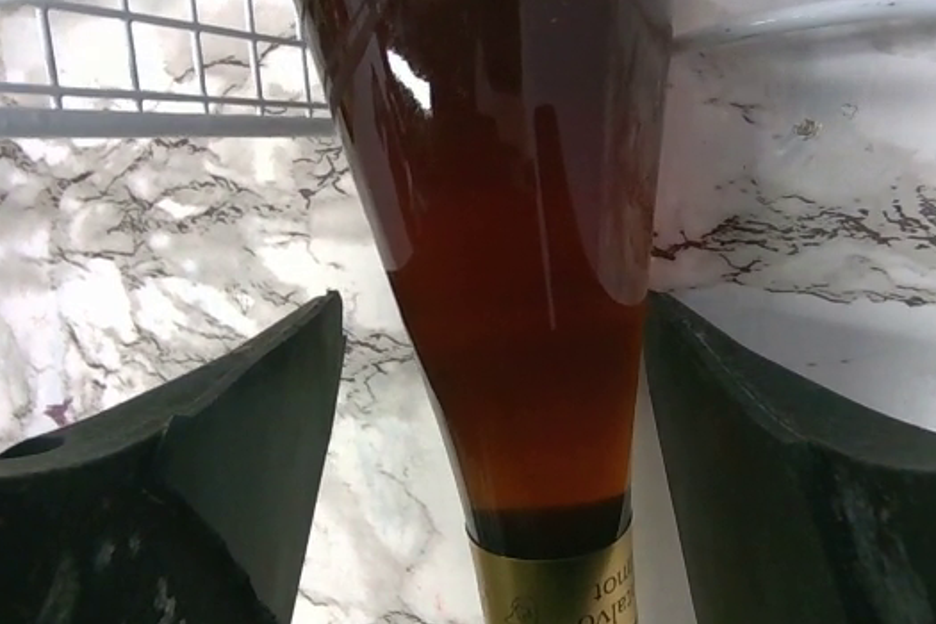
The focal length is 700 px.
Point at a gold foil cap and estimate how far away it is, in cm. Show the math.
Position in the image: (551, 601)
Edge pixels: (482, 598), (633, 585)
Size in pixels = sqrt((633 - 482)^2 + (598 - 585)^2) = 152 px
True size ≈ 2.6 cm
Depth = focal length * true size / size in pixels = 700 * 2.6 / 152 = 12.0 cm
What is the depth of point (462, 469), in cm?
11.9
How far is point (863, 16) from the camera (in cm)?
12.9
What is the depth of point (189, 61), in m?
0.213
